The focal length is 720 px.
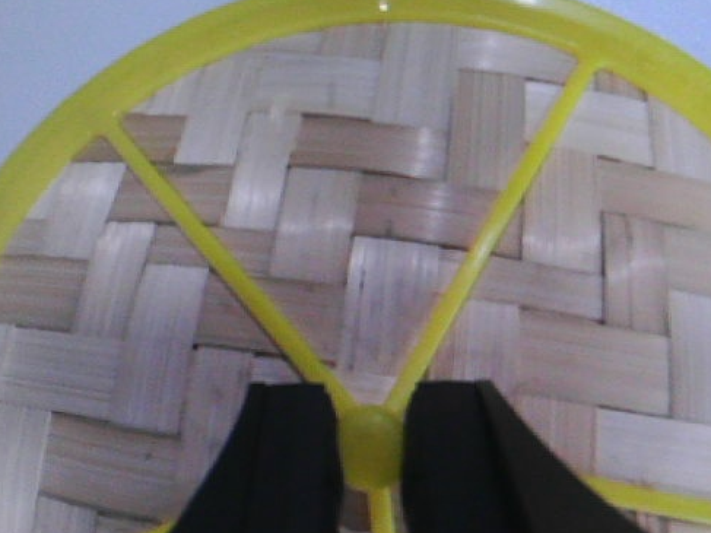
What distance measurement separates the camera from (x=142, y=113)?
0.173 m

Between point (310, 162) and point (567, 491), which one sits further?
point (310, 162)

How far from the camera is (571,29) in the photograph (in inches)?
6.85

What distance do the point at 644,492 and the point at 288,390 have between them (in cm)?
7.9

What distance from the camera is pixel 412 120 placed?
16.6 cm

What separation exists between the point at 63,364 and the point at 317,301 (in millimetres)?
56

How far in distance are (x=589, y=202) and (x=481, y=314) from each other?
0.037m

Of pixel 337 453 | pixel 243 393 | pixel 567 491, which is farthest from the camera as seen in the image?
pixel 243 393

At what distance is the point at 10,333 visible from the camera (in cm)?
16.1

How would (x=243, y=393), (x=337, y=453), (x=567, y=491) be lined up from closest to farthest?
(x=567, y=491)
(x=337, y=453)
(x=243, y=393)

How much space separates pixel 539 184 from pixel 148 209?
0.089 m

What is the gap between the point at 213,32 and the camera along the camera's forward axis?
177mm

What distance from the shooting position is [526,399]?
14.9cm

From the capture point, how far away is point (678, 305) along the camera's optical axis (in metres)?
0.154

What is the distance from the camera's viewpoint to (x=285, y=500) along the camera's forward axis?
0.087 m

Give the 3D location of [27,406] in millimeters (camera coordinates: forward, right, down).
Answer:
(155, -69, 29)

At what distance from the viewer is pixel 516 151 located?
165 millimetres

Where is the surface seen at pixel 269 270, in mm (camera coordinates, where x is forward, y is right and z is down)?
(156, -19, 1)

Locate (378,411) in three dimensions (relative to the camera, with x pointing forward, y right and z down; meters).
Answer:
(0.128, 0.004, 0.026)

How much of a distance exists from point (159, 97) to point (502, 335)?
9.9 centimetres

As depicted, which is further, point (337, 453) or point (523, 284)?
point (523, 284)

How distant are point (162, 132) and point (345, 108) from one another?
1.72 inches

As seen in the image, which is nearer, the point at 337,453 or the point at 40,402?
the point at 337,453
